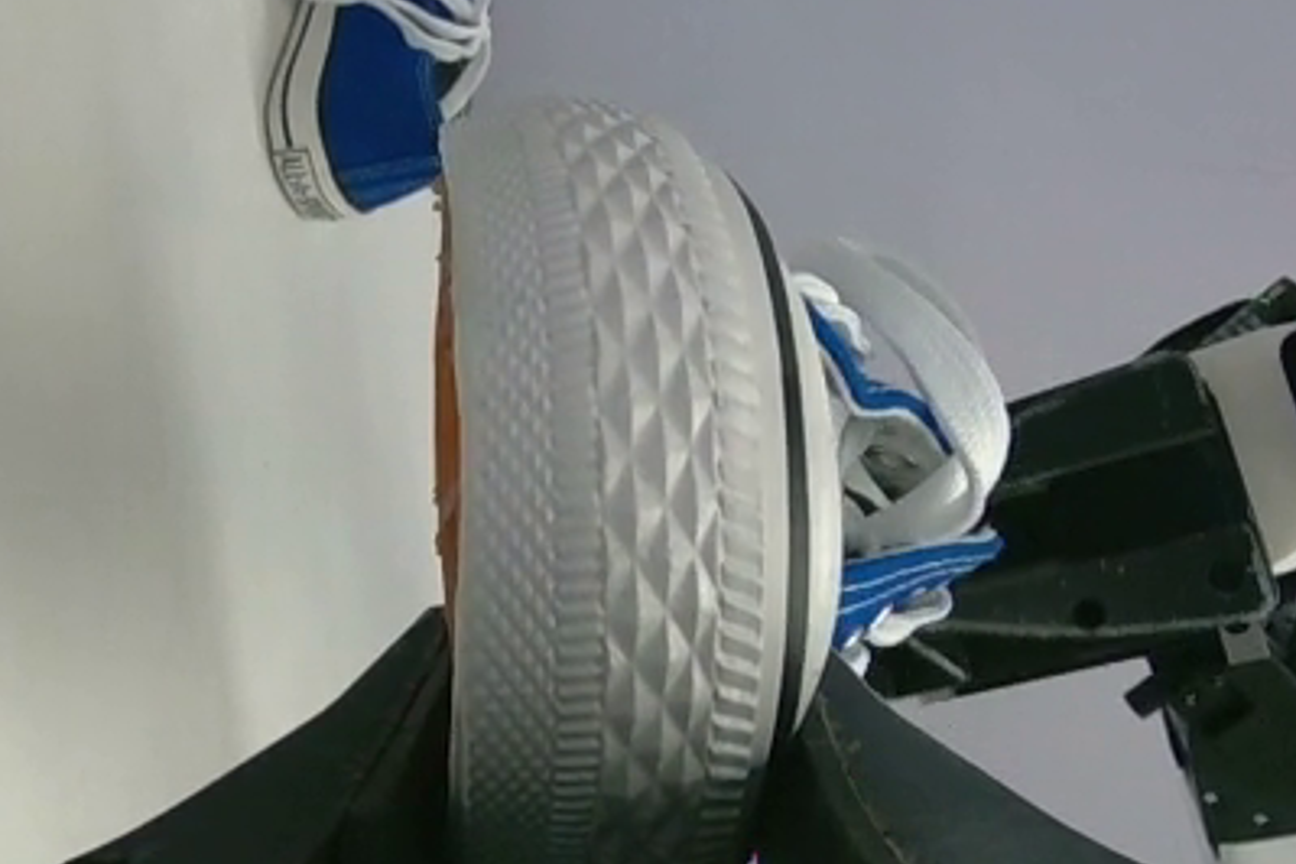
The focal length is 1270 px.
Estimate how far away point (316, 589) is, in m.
0.54
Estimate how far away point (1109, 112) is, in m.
0.74
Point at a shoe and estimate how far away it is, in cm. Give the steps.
Position in the image: (384, 53)
Edge pixels: (291, 30), (488, 48)
Apparent size = √((488 − 291)² + (48 − 30)²) = 198 px
Physical size ≈ 8.7 cm
Distance = focal length × physical size / apparent size = 1270 × 8.7 / 198 = 55.8 cm
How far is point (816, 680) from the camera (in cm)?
11.0
